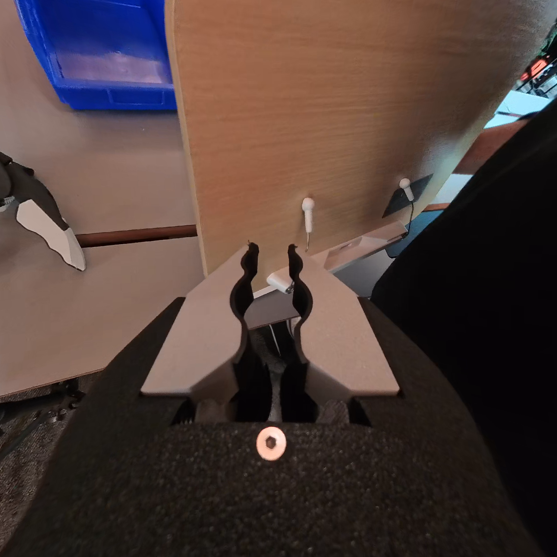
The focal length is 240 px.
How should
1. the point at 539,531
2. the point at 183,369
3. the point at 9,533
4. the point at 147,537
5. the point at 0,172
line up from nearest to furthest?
the point at 147,537 → the point at 183,369 → the point at 539,531 → the point at 0,172 → the point at 9,533

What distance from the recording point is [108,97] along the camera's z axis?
0.357 metres

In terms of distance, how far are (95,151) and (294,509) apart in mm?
484

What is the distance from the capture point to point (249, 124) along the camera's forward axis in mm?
125

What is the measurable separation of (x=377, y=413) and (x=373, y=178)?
21.8 cm

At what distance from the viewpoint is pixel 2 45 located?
360 mm

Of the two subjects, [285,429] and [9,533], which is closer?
[285,429]

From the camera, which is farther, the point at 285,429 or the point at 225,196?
the point at 225,196

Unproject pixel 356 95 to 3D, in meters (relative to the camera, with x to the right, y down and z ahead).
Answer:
(0.048, -0.114, 0.150)

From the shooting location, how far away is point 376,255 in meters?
0.488

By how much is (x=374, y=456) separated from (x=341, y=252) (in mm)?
254

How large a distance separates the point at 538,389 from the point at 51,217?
0.432m

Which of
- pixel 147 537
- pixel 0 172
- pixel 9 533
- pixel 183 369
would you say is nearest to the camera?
pixel 147 537

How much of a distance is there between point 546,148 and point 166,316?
0.250 m

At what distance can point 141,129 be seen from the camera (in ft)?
1.307

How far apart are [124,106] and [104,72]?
3.82 inches

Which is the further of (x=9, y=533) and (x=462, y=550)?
(x=9, y=533)

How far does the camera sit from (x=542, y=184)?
0.152 meters

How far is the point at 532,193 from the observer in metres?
0.156

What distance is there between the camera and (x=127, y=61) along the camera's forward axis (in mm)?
429

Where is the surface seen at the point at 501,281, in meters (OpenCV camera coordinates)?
(0.145, 0.001, 0.161)

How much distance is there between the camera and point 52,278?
0.971 feet

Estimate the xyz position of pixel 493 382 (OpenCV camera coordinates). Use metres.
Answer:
(0.137, 0.066, 0.159)
